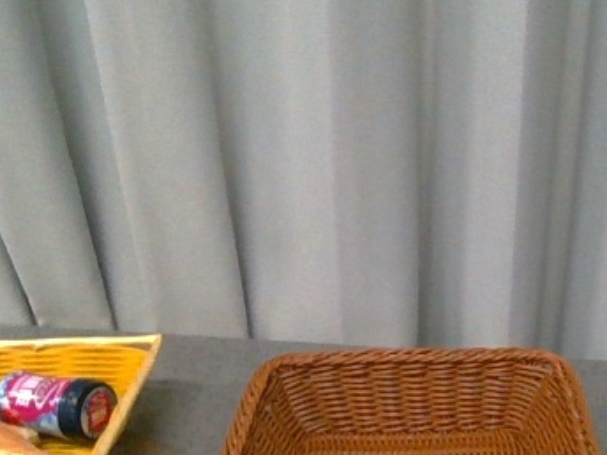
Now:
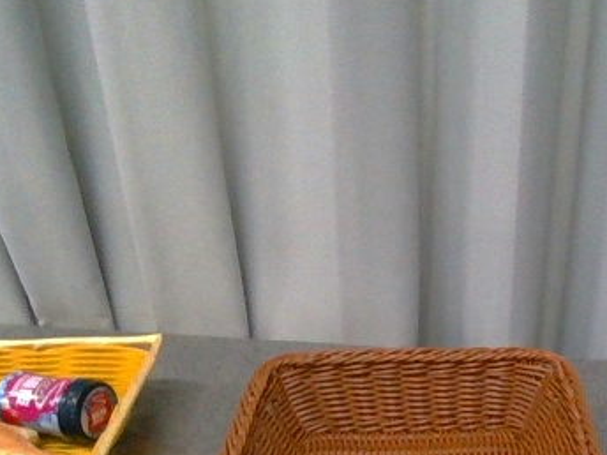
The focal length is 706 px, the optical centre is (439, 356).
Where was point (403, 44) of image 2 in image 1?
[402, 45]
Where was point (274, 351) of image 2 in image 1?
[273, 352]
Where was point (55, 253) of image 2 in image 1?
[54, 252]
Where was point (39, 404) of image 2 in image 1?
[39, 404]
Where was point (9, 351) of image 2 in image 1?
[9, 351]
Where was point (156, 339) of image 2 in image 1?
[155, 339]
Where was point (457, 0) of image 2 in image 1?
[457, 1]
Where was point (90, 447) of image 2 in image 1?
[90, 447]
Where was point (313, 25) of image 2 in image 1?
[312, 26]
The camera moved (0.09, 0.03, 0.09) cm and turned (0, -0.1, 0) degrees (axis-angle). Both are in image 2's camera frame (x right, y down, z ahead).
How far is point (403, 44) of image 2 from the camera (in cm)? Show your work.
Same point in image 1: (402, 45)
Lens distortion: small
Corrected for the turn = (402, 45) rotated by (0, 0.1, 0) degrees = (403, 45)
Parallax in y = 45 - 44 = 1 px, too small to triangulate
Depth by eye: about 55.2 cm
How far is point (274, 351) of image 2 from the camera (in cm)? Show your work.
Same point in image 1: (273, 352)
Lens distortion: small
Corrected for the turn = (273, 352) rotated by (0, 0.1, 0) degrees = (274, 352)
Parallax in y = 352 - 351 = 1 px, too small to triangulate
Depth by eye: about 68.9 cm
